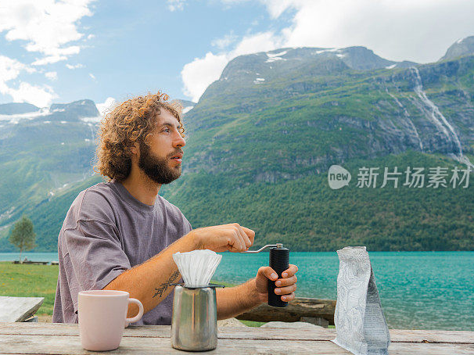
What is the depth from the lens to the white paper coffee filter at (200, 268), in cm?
116.5
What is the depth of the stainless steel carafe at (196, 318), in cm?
116.5
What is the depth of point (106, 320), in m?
1.176
